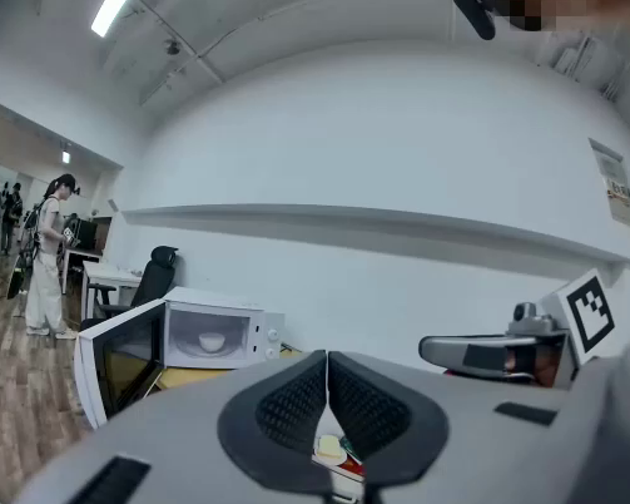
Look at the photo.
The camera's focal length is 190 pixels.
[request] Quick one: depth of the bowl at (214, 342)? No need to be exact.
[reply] Approximately 67 cm
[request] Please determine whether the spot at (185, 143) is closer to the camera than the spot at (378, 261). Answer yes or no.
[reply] No
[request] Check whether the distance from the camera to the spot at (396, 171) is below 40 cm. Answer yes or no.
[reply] No
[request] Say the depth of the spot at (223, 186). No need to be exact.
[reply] Approximately 120 cm
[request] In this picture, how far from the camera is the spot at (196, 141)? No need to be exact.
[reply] Approximately 156 cm
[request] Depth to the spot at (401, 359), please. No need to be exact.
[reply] Approximately 77 cm
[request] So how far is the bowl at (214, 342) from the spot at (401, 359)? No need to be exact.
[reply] Approximately 83 cm
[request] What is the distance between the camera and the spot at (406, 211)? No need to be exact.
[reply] Approximately 74 cm
